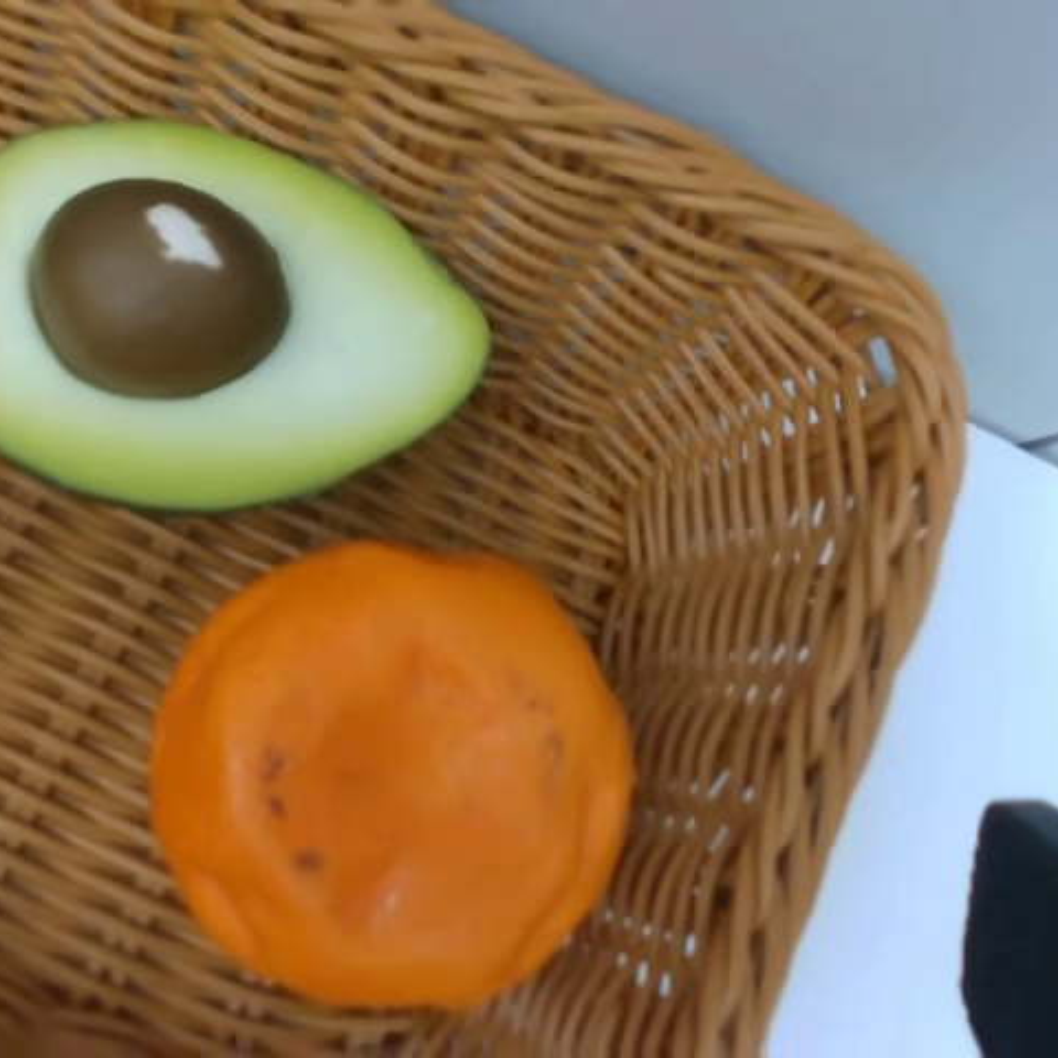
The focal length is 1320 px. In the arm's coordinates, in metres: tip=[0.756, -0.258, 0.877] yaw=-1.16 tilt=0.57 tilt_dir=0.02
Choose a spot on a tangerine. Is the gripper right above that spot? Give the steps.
Tangerine: at (389, 772)
Where the gripper would land: (331, 824)
Offset right in the image ≈ 0.009 m
Offset up in the image ≈ 0.007 m
Image right, in the arm's axes = (cos(yaw), sin(yaw)) = (cos(-1.16), sin(-1.16)) = (0.399, -0.917)
Image up, in the arm's axes = (-sin(yaw), cos(yaw)) = (0.917, 0.399)
Move = offset right × image right + offset up × image up = 0.009 × (0.399, -0.917) + 0.007 × (0.917, 0.399) = (0.010, -0.005) m
New position = tip + move = (0.756, -0.258) + (0.010, -0.005) = (0.766, -0.263) m
Distance to move = √(0.010² + (-0.005)²) = 0.011 m
Lined up (within 0.02 m)? 0.011 < 0.02, so yes
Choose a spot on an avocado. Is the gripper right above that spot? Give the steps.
Avocado: at (184, 311)
Where the gripper would land: (331, 824)
Offset right in the image ≈ -0.021 m
Offset up in the image ≈ 0.075 m
Image right, in the arm's axes = (cos(yaw), sin(yaw)) = (cos(-1.16), sin(-1.16)) = (0.399, -0.917)
Image up, in the arm's axes = (-sin(yaw), cos(yaw)) = (0.917, 0.399)
Move = offset right × image right + offset up × image up = -0.021 × (0.399, -0.917) + 0.075 × (0.917, 0.399) = (0.060, 0.049) m
New position = tip + move = (0.756, -0.258) + (0.060, 0.049) = (0.816, -0.209) m
Distance to move = √(0.060² + 0.049²) = 0.077 m
Lined up (within 0.02 m)? 0.077 ≥ 0.02, so no
